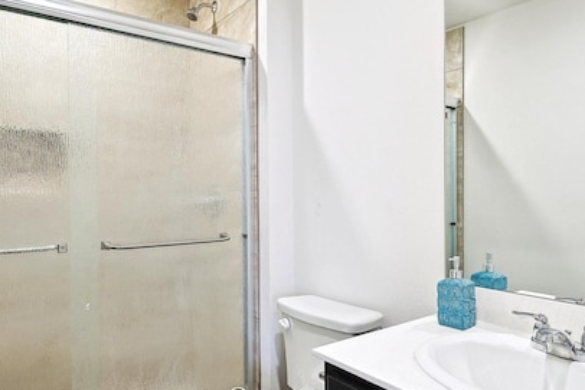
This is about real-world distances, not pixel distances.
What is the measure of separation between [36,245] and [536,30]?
1.74m

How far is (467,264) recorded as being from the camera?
1295mm

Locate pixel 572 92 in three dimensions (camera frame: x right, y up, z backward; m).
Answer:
(0.74, 0.27, -1.10)

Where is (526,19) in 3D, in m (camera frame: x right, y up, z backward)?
(0.67, 0.51, -1.20)

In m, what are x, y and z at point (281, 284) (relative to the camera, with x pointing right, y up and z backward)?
(-0.05, -0.43, -1.93)

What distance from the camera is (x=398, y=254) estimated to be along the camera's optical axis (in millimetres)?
1492

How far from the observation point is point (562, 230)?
3.64ft

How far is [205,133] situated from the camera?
183 centimetres

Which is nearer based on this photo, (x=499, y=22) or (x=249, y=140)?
(x=499, y=22)

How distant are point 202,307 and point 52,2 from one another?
1.32 m

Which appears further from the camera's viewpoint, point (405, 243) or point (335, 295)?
point (335, 295)

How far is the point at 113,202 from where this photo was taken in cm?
159

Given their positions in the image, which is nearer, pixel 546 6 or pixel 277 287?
pixel 546 6

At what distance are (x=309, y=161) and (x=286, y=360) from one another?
916mm

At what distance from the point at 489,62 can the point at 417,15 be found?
1.05 feet

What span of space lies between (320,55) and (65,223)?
1.26 meters

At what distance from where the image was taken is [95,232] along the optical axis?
5.07 feet

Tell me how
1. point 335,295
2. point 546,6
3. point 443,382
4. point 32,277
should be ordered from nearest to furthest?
1. point 443,382
2. point 546,6
3. point 32,277
4. point 335,295

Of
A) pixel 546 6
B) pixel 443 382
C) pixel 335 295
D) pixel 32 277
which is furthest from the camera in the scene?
pixel 335 295

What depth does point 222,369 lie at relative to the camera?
1.85 m

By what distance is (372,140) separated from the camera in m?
1.58

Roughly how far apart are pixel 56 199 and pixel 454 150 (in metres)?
1.40

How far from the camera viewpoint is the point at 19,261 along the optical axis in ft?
4.59
